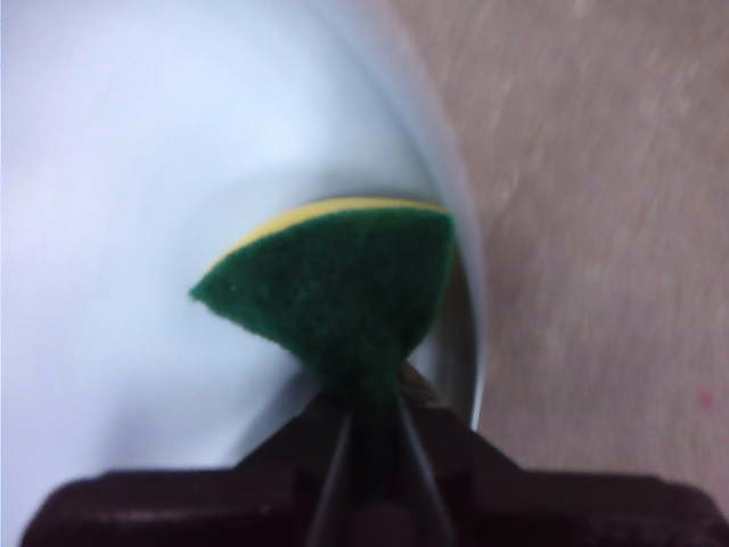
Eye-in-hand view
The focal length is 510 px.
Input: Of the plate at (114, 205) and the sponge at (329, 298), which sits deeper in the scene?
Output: plate
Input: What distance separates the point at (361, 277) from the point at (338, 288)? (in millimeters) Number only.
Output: 6
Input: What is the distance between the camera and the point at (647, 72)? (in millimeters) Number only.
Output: 326
